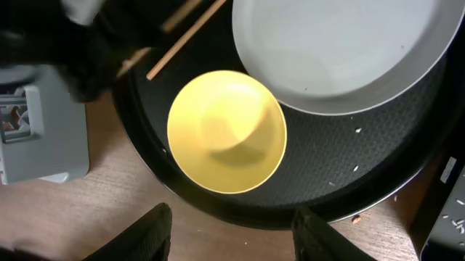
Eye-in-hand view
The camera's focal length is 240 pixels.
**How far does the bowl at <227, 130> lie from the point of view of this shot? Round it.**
About 27 cm.

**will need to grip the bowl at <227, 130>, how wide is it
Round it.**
About 13 cm.

